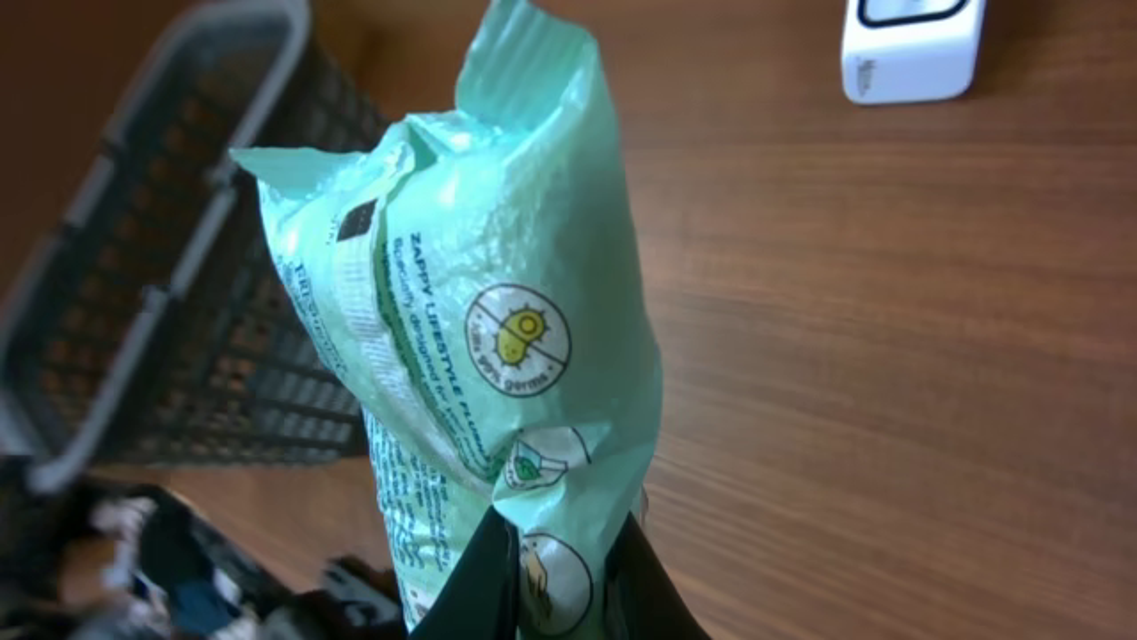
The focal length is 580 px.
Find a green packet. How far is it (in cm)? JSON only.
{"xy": [452, 237], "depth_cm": 7.7}
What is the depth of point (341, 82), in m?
0.490
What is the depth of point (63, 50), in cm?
67.1
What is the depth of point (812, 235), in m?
0.475
